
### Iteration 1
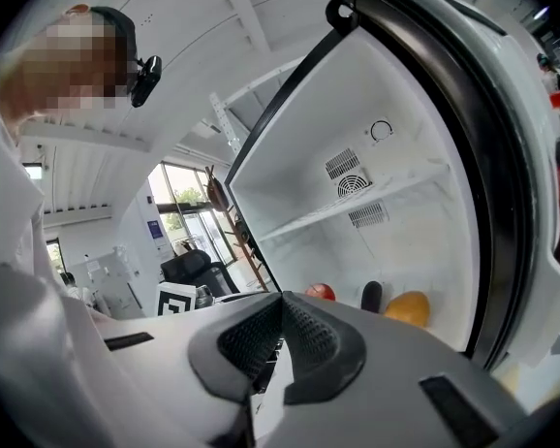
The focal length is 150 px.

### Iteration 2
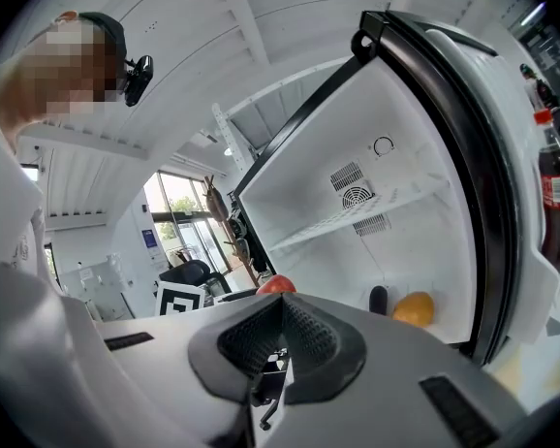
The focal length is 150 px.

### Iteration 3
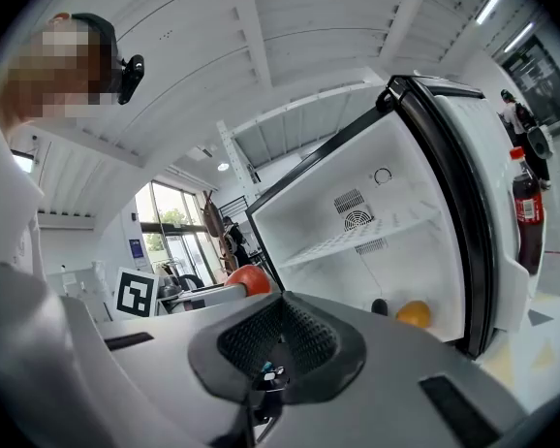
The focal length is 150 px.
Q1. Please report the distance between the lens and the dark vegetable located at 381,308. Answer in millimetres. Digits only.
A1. 304

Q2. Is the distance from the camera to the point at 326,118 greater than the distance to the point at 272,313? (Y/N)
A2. Y

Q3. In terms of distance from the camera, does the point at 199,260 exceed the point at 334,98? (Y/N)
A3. Y

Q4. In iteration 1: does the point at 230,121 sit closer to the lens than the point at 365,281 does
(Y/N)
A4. N

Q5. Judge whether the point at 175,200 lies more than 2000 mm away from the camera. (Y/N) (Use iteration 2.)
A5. Y

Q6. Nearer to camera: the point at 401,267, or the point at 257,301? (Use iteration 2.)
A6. point at 257,301

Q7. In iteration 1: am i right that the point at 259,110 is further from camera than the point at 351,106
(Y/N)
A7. Y

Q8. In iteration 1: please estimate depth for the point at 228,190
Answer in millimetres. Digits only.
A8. 370

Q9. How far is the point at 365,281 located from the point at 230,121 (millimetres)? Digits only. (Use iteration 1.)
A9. 970

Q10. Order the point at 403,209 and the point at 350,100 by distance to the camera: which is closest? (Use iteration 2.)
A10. point at 350,100

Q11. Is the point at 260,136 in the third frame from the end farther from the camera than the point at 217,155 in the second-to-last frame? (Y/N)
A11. N

